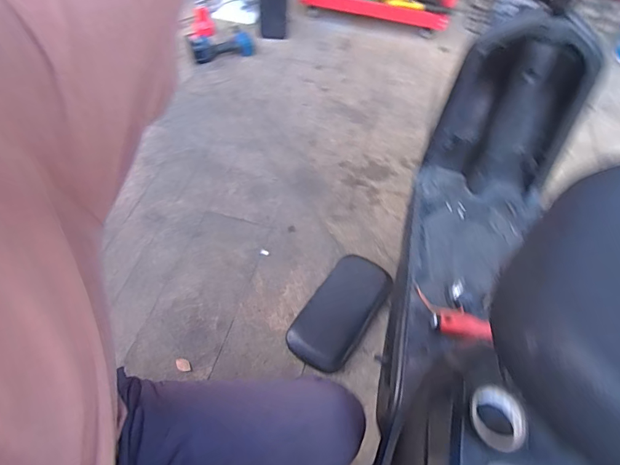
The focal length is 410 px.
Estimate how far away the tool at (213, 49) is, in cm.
162.2
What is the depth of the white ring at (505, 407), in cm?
40.9
